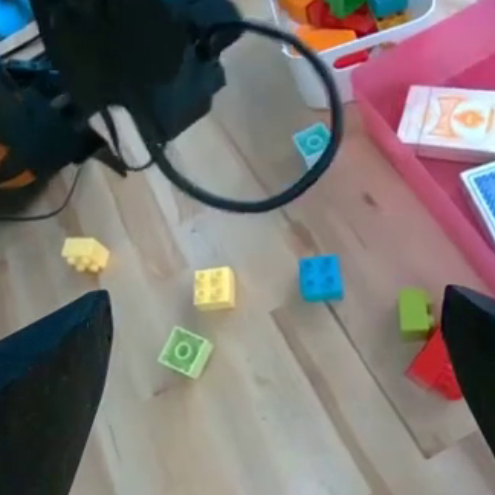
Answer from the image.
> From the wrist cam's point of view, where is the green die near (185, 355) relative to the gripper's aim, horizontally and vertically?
5.9 cm to the left, then 18.8 cm down.
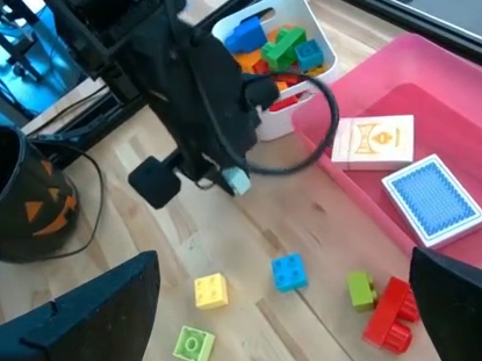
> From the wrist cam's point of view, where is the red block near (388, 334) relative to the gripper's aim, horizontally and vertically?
10.5 cm to the right, then 17.1 cm down.
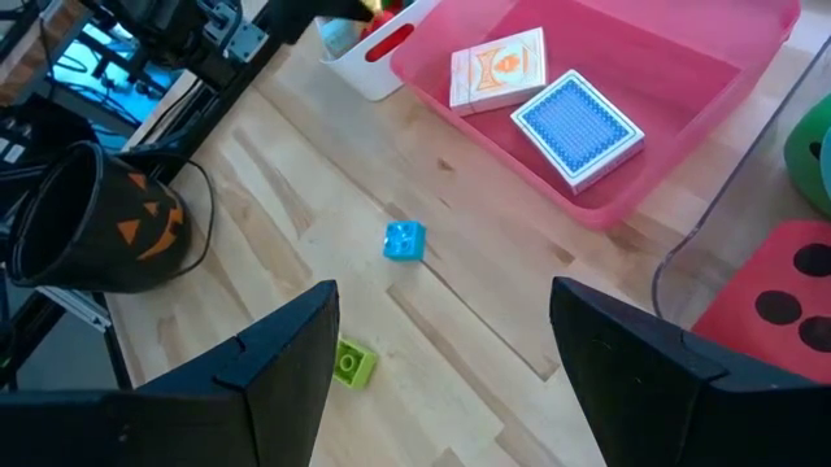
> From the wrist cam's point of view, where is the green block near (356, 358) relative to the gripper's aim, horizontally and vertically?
6.1 cm to the left, then 17.9 cm down.
